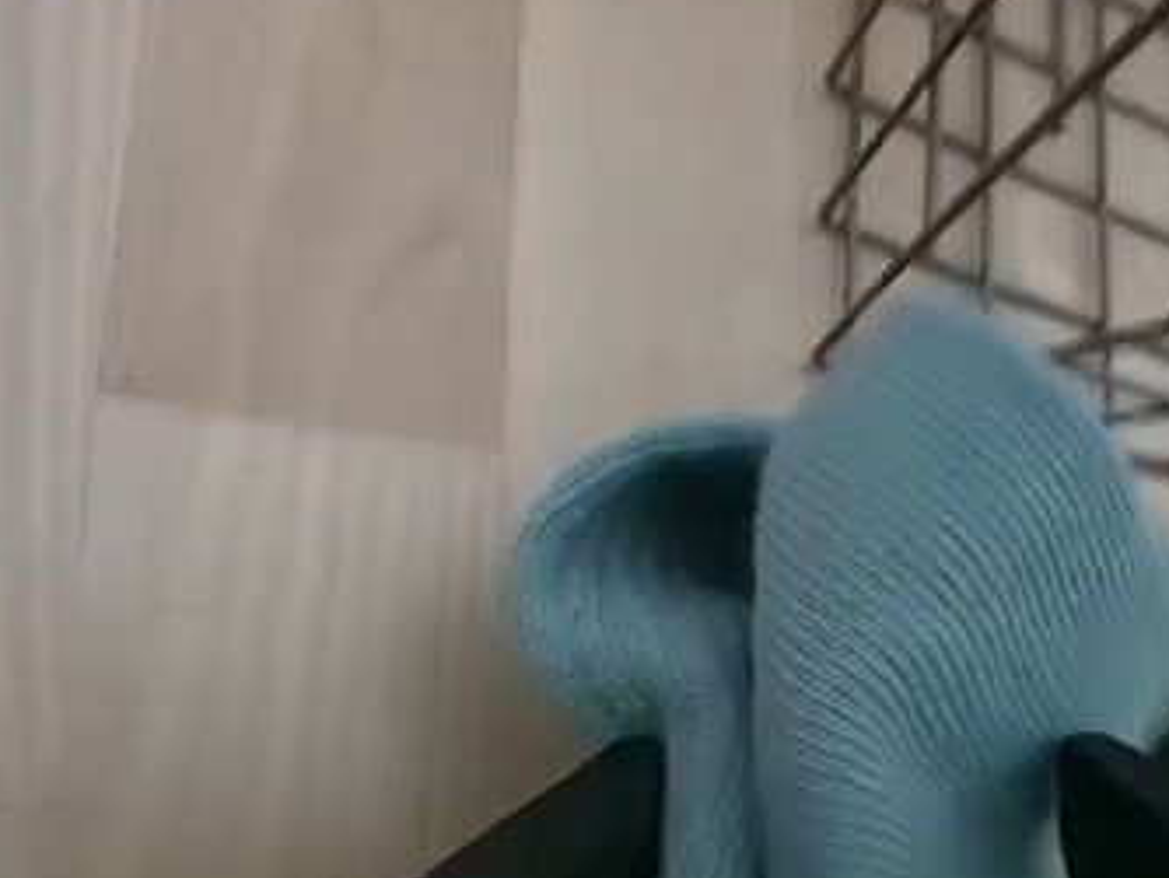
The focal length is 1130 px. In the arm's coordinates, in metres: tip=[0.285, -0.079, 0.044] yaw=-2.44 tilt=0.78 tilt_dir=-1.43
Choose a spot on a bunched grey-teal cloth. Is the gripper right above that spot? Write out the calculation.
Bunched grey-teal cloth: pixel (918, 617)
Going straight down, the gripper lands at: (855, 782)
Error right in the picture ≈ -0.006 m (as if seen from straight overhead; perspective puts the point's pixel right of the landing spot)
Error up in the picture ≈ 0.012 m
Picture right, in the arm's axes = (cos(yaw), sin(yaw)) = (cos(-2.44), sin(-2.44)) = (-0.764, -0.645)
Picture up, in the arm's axes = (-sin(yaw), cos(yaw)) = (0.645, -0.764)
Move = error right * picture right + error up * picture up = -0.006 * (-0.764, -0.645) + 0.012 * (0.645, -0.764) = (0.012, -0.005) m
New position = tip + move = (0.285, -0.079) + (0.012, -0.005) = (0.297, -0.084) m
Length of the move = sqrt(0.012^2 + (-0.005)^2) = 0.013 m
Lined up (within 0.02 m)? 0.013 < 0.02, so yes
